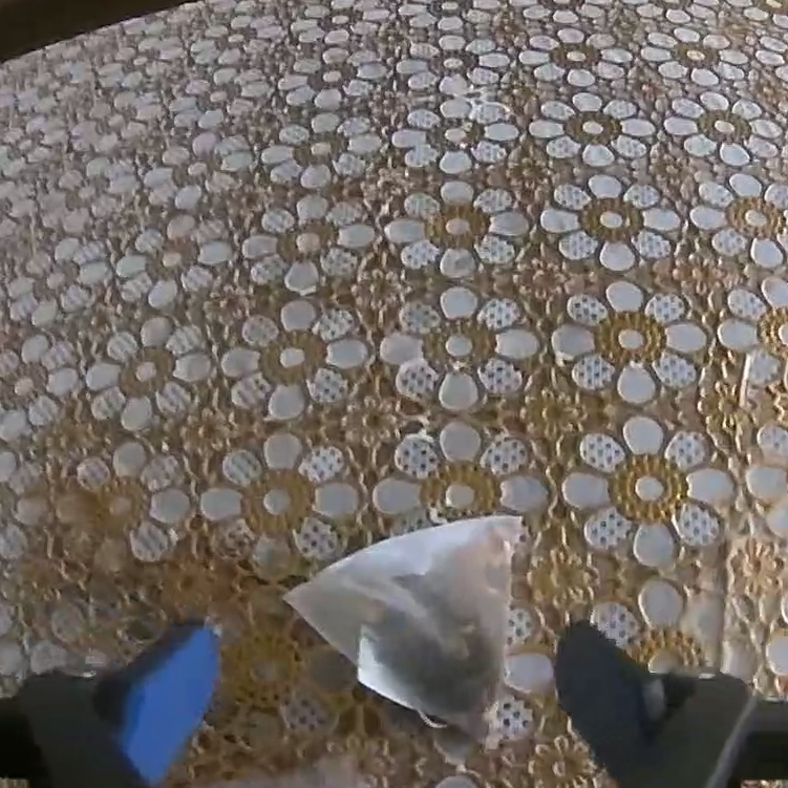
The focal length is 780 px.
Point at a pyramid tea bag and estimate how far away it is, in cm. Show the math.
Position in the image: (429, 629)
Edge pixels: (285, 600), (510, 630)
Apparent span = √((510 − 285)² + (630 − 600)²) = 227 px
Actual span ≈ 5.1 cm
Depth = focal length × actual span / apparent span = 780 × 5.1 / 227 = 17.5 cm
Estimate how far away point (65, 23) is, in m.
1.271
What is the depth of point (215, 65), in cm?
30.9
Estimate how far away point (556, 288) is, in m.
0.224
